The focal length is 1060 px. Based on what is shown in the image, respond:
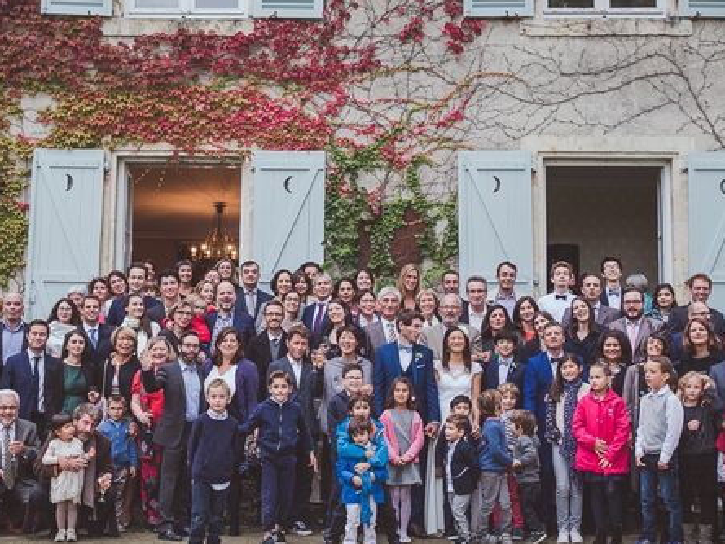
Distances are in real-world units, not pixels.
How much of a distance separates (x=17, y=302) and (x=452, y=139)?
4211 millimetres

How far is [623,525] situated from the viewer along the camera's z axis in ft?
25.4

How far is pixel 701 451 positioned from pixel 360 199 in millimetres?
4030

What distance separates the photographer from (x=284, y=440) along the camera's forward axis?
710 centimetres

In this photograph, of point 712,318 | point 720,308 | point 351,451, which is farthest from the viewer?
point 720,308

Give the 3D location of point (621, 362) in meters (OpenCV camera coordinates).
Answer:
(1.82, 0.64, 7.49)

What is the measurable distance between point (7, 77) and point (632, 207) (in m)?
9.04

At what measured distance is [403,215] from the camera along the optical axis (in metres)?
9.80

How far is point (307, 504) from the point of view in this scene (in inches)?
303

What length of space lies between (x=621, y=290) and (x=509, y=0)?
3088 millimetres

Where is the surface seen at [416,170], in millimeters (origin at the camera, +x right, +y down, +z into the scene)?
(502, -951, 9868)

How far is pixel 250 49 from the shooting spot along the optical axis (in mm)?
9953

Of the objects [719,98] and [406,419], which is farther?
[719,98]

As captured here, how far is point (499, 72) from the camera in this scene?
32.6 ft

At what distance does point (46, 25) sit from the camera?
390 inches

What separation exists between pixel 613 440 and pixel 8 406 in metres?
4.18

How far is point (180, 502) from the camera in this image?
7512 mm

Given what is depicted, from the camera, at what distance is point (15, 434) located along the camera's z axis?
7485 millimetres

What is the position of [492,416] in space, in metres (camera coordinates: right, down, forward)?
(0.90, 1.00, 7.34)

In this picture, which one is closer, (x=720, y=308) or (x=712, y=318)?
(x=712, y=318)

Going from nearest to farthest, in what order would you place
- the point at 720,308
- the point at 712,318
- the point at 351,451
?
the point at 351,451, the point at 712,318, the point at 720,308

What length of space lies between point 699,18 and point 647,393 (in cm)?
437

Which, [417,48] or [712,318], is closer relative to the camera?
[712,318]
